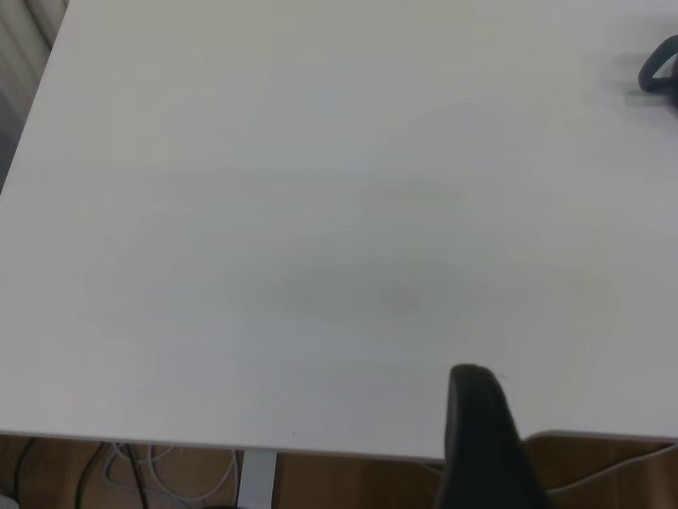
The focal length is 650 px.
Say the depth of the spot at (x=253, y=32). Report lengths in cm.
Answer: 63.1 centimeters
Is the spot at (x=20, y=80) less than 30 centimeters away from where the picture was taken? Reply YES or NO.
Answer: NO
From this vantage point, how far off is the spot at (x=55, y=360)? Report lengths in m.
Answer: 0.488 meters
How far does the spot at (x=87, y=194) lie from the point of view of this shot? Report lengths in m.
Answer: 0.553 meters
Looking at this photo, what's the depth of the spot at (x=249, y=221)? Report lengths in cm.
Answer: 53.5 centimeters
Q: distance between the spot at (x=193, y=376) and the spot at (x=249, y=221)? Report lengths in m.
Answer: 0.135 meters
